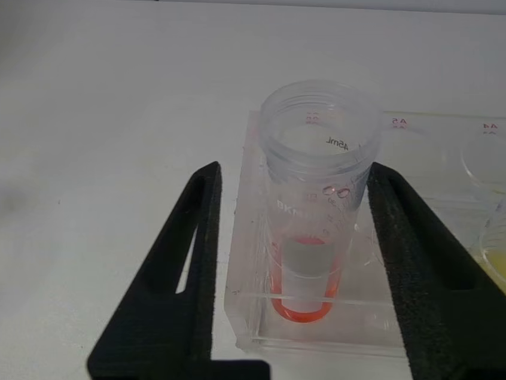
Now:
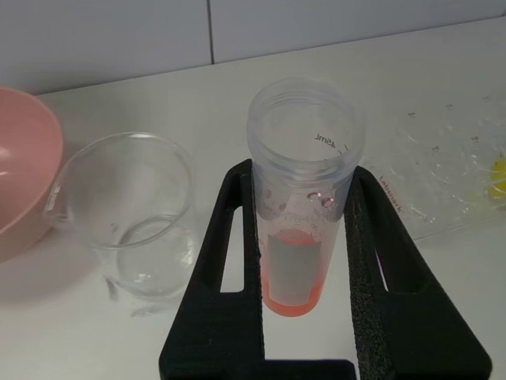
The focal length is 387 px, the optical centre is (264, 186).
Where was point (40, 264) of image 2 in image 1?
out of view
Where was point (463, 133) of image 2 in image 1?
[470, 195]
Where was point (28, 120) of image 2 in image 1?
out of view
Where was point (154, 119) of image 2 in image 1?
[41, 53]
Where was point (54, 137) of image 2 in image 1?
out of view
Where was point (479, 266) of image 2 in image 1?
out of view
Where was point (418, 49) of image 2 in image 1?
[466, 47]
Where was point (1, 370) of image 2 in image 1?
out of view
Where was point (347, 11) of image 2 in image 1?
out of view
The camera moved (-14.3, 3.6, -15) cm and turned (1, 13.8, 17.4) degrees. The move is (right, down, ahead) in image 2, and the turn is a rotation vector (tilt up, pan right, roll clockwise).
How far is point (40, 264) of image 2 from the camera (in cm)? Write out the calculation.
In image 1: out of view, so can't triangulate
Depth by eye: about 30.9 cm
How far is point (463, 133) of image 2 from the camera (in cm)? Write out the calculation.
In image 1: (470, 195)
Lens distortion: small
Without the rotation = (470, 195) rotated by (-1, -13.8, -17.4) degrees = (358, 157)
Parallax in x = 358 - 463 = -105 px
Pixels from centre = 358 - 264 = 94 px
Depth = (focal length * move right - pixels from centre * move ahead) / parallax = (387 * (-14.3) - 94 * (-15)) / (-105) = (-5534.1 - (-1410)) / (-105) = -4124.1 / (-105) = 39.3 cm
